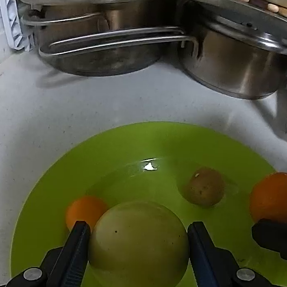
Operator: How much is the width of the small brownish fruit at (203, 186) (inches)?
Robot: I'd say 1.2 in.
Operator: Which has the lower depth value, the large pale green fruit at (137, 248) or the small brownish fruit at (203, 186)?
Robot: Going with the large pale green fruit.
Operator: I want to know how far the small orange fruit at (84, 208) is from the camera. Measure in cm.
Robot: 15.3 cm.
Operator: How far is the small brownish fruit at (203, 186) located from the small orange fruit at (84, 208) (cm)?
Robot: Somewhere around 8.4 cm.
